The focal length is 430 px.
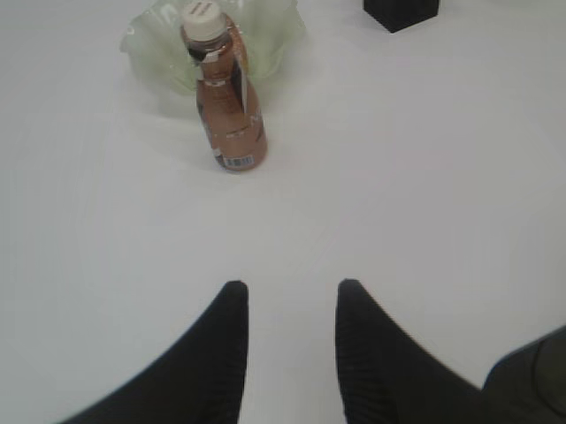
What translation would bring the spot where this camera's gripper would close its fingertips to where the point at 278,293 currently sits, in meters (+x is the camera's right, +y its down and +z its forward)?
(-0.007, 0.049, 0.247)

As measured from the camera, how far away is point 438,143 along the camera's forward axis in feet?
1.458

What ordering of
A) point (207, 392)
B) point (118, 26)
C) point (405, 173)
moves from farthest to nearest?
point (118, 26), point (405, 173), point (207, 392)

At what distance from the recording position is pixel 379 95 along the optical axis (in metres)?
0.496

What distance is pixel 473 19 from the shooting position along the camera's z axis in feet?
1.831

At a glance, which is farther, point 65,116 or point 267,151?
point 65,116

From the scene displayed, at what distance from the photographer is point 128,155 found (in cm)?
48.7

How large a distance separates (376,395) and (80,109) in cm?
55.7

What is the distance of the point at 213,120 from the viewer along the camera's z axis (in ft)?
1.295

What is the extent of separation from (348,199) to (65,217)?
0.933 ft

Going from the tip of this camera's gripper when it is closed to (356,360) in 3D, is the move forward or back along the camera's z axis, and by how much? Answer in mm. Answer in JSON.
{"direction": "back", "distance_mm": 26}

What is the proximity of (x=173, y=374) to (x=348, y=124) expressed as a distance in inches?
16.69

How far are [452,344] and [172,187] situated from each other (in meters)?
0.297

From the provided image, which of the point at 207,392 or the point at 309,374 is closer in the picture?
the point at 207,392

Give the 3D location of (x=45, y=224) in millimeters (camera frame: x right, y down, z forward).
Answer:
(-239, 27, 441)

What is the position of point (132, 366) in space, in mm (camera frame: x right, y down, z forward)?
(-119, 133, 346)

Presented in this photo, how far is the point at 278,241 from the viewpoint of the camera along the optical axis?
398 mm

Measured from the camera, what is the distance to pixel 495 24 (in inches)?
21.57

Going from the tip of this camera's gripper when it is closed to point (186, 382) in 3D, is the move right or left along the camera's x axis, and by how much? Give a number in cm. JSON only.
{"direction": "left", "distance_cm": 1.8}

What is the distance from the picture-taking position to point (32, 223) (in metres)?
0.444

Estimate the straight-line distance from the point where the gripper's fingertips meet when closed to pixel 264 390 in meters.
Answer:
0.232

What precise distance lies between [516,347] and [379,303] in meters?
0.101

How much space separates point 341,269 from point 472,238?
0.117 meters

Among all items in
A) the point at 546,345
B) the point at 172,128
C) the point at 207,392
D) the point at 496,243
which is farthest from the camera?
the point at 172,128

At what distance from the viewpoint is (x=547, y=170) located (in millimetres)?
411

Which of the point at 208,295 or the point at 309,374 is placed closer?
the point at 309,374

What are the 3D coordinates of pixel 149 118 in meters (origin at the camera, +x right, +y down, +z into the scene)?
(-0.159, -0.094, 0.519)
